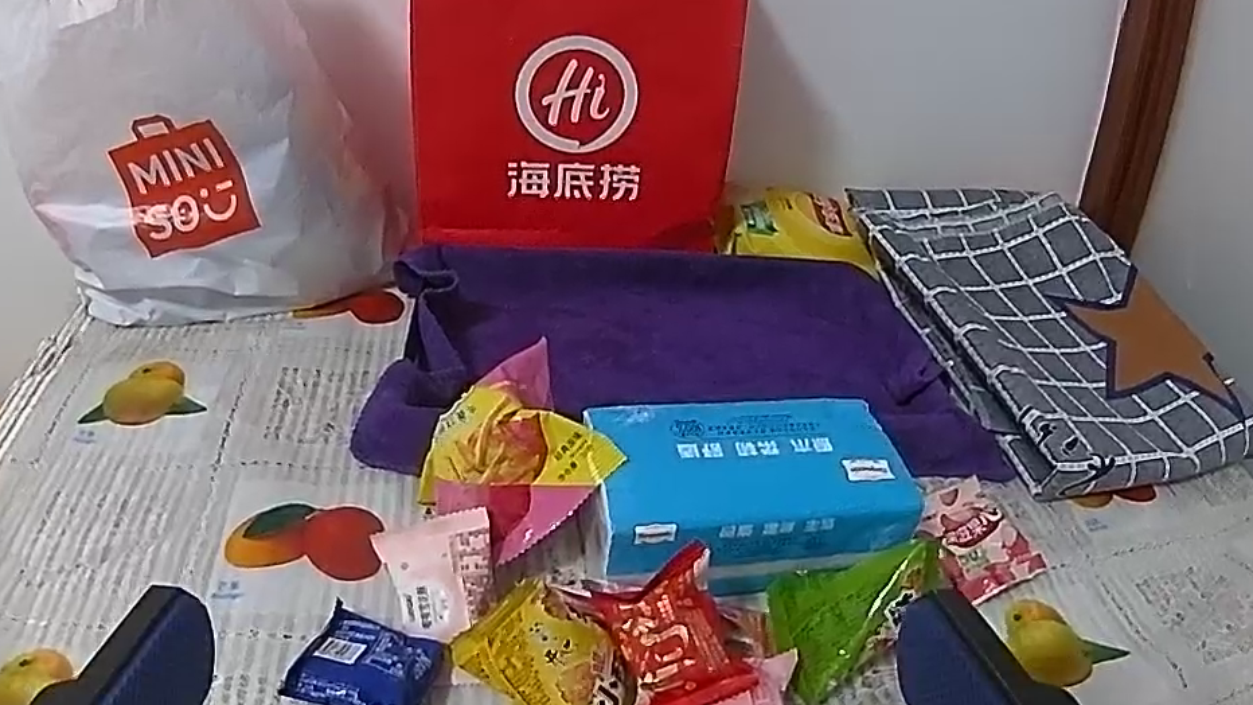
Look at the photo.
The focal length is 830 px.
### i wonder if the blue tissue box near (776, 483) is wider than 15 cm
Nope.

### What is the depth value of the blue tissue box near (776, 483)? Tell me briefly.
I'd estimate 36.3 cm.

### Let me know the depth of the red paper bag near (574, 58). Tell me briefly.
Looks like 53.1 cm.

